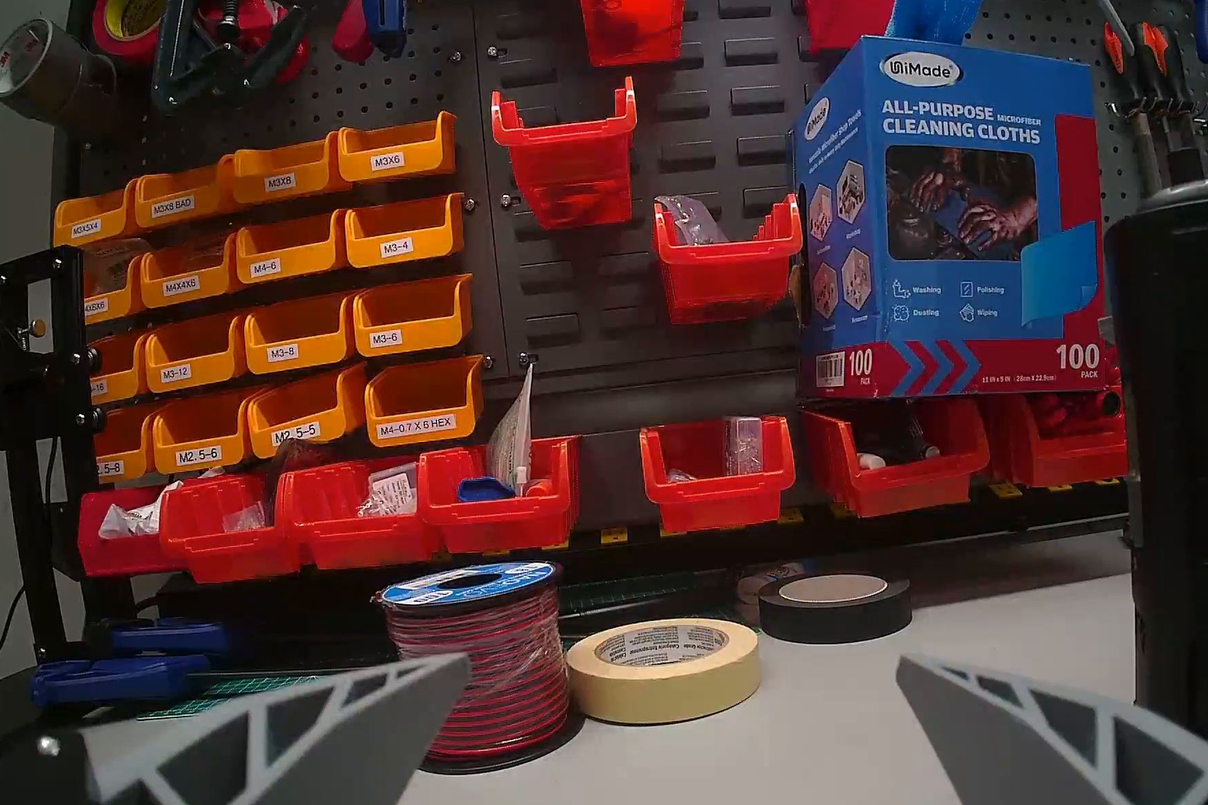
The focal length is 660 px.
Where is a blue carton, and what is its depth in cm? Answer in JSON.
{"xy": [946, 163], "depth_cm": 41.5}
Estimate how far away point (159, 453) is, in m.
0.539
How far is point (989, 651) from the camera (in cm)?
39.4
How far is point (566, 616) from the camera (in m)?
0.538
